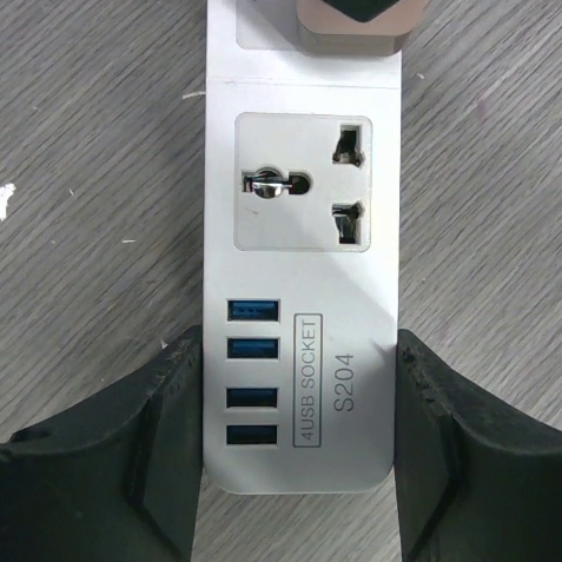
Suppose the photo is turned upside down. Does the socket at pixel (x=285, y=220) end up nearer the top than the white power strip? yes
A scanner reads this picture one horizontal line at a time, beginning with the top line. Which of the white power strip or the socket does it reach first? the white power strip
